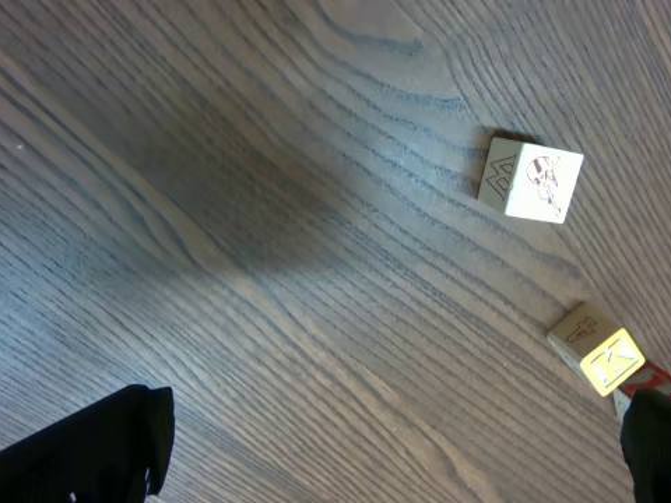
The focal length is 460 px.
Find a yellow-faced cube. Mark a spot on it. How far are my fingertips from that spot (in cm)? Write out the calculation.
Where the fingertips would meet: at (375, 413), depth: about 9.5 cm
Yellow-faced cube: at (592, 341), depth: about 22.8 cm
Ahead = object depth - fingertip depth = 22.8 - 9.5 = 13.3 cm
Right of the fingertips: about 10.8 cm
Down from the fingertips: about 1.1 cm
Total distance = sqrt(ahead^2 + right^2 + down^2) = sqrt(13.3^2 + 10.8^2 + 1.1^2) = 17.2 cm
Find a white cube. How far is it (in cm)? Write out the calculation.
Position in the image: (529, 179)
Edge pixels: (484, 172), (573, 191)
Span in the image = sqrt((573 - 484)^2 + (191 - 172)^2) = 91 px
Real span: about 3.8 cm
Distance = focal length * real span / span in the image = 460 * 3.8 / 91 = 19.2 cm
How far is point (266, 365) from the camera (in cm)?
22.0
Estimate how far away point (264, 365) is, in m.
0.22
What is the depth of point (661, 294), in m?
0.26
